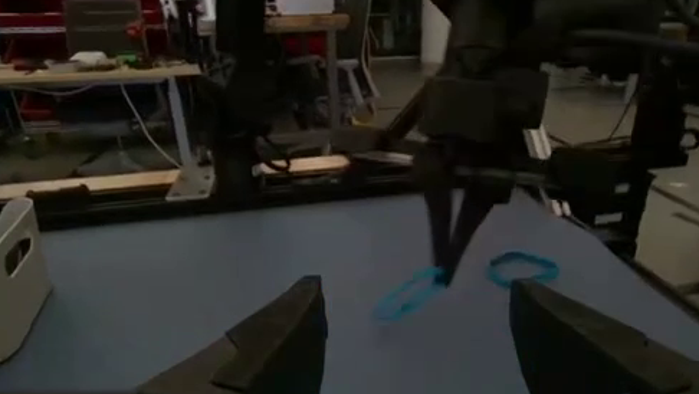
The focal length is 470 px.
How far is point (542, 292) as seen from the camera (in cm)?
9.4

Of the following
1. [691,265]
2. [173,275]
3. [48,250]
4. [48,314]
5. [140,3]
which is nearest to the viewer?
[48,314]

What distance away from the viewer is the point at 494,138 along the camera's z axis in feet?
0.865

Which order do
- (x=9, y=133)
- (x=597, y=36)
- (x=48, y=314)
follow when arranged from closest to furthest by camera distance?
(x=597, y=36) < (x=48, y=314) < (x=9, y=133)

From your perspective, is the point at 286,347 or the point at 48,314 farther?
the point at 48,314

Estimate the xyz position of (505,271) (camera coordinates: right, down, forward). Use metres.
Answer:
(0.145, 0.069, 0.420)

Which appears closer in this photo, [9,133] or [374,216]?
[374,216]

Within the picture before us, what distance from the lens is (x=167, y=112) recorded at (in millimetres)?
2902

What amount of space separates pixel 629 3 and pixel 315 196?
15.90 inches

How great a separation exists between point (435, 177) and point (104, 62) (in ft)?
9.036

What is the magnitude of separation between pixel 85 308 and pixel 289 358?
39.7 cm

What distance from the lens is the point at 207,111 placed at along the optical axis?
1.735 feet

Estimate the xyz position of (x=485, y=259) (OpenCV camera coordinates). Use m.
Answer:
(0.132, 0.061, 0.441)

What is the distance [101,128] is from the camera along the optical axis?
288.1cm

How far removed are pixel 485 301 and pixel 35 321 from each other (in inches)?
14.58

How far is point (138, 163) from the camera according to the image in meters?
3.119

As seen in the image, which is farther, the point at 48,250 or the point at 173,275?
the point at 48,250

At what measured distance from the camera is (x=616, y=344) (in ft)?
0.227

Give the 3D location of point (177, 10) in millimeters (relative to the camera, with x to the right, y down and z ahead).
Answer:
(-889, -967, 2532)

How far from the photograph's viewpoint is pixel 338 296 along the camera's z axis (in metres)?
0.397

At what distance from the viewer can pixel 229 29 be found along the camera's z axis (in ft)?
1.619

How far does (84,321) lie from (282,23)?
87.26 inches

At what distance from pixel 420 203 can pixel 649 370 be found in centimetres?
51.1
